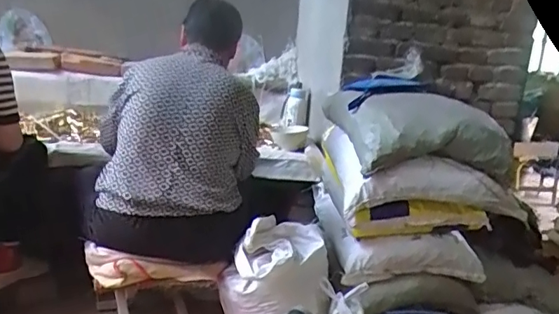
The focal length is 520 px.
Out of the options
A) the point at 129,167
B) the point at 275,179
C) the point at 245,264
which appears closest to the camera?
the point at 129,167

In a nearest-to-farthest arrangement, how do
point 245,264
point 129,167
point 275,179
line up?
point 129,167
point 245,264
point 275,179

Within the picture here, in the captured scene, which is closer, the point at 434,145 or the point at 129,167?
the point at 129,167

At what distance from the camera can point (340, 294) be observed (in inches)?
58.17

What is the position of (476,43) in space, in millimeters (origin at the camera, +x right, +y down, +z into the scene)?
(759, -438, 1997)

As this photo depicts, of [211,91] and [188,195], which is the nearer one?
[188,195]

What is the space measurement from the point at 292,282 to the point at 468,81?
3.820ft

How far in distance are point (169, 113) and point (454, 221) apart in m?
0.89

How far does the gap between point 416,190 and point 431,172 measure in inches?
2.85

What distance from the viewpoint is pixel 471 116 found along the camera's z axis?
146.9 centimetres

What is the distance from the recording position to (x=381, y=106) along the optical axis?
153.3cm

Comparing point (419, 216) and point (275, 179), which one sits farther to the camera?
point (275, 179)

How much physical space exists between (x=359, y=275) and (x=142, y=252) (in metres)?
0.61

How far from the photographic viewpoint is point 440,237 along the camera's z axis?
62.23 inches

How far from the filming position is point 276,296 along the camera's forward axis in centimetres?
139.4

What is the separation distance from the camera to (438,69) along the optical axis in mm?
2038

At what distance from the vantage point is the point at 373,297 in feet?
4.80

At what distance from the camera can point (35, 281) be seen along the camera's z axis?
1561 mm

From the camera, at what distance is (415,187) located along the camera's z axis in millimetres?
1478

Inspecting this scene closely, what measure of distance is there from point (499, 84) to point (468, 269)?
2.879ft

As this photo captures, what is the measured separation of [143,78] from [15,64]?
28.99 inches

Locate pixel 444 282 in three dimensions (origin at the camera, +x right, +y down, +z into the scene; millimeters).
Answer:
(500, 381, 1574)

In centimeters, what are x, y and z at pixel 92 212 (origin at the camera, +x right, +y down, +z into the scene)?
(-49.8, 14.7, 138.3)
